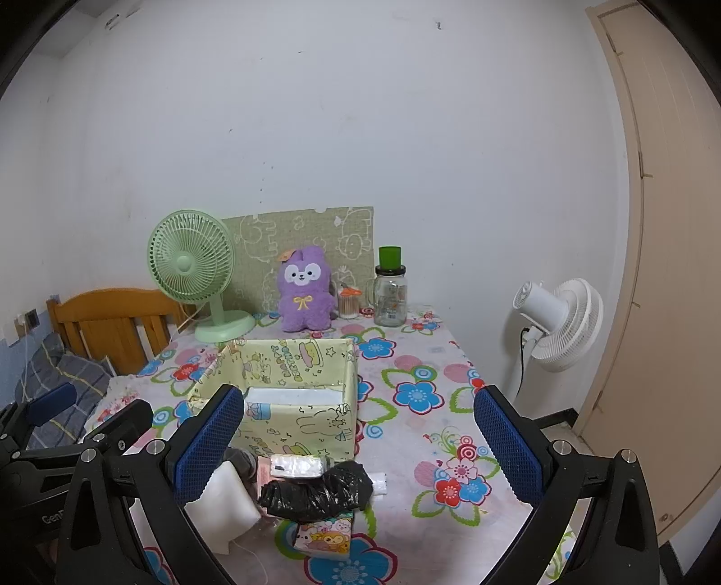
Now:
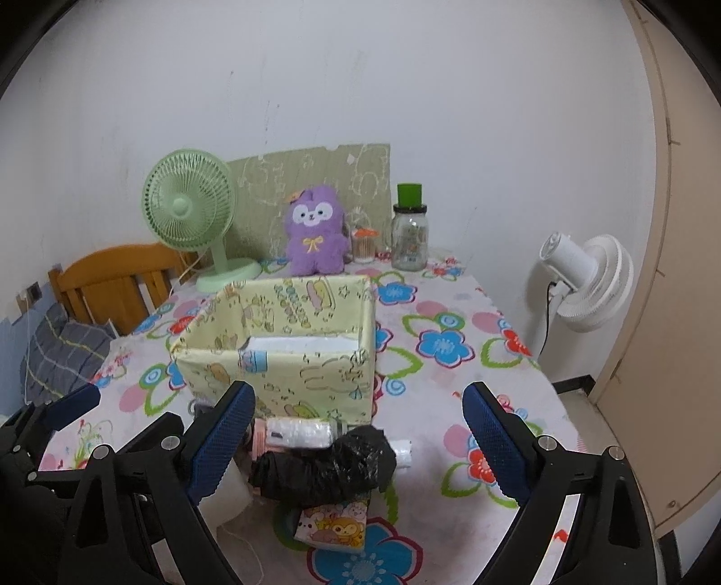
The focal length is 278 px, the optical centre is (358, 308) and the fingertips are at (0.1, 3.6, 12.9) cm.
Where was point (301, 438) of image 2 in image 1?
[299, 470]
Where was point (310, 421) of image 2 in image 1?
[305, 457]
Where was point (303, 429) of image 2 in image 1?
[300, 463]
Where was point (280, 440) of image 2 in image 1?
[282, 471]
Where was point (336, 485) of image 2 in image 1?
[326, 506]
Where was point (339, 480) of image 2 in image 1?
[328, 502]
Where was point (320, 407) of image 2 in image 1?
[312, 447]
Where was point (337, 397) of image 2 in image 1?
[326, 439]
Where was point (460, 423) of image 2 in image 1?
[428, 459]
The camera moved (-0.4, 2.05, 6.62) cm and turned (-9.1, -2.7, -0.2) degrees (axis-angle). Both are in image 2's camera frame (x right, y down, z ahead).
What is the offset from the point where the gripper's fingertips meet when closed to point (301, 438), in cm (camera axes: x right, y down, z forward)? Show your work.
Same point in image 1: (299, 470)
Lens distortion: too large to triangulate
Depth by eye: about 18.5 cm
Right of the camera: about -4.1 cm
Down from the camera: about 9.5 cm
From the fingertips = (right, down, depth) - fingertips = (-4.1, 9.5, 18.5) - (0.1, 3.6, 12.9) = (-4.2, 5.9, 5.6) cm
Between the fingers? no
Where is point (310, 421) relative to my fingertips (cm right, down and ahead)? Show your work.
Same point in image 1: (305, 457)
Lens distortion: too large to triangulate
Depth by eye: about 19.1 cm
Right of the camera: about -3.5 cm
Down from the camera: about 8.4 cm
From the fingertips = (right, down, depth) - fingertips = (-3.5, 8.4, 19.1) - (0.1, 3.6, 12.9) = (-3.6, 4.8, 6.2) cm
Between the fingers? no
